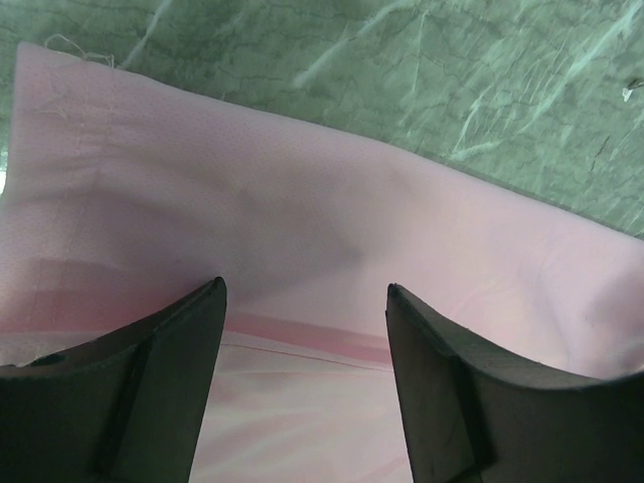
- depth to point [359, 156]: 157 mm
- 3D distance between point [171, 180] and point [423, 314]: 89 mm
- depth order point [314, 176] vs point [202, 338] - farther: point [314, 176]
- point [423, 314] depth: 109 mm
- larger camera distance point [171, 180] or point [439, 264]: point [439, 264]
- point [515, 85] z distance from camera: 177 mm
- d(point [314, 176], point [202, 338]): 72 mm
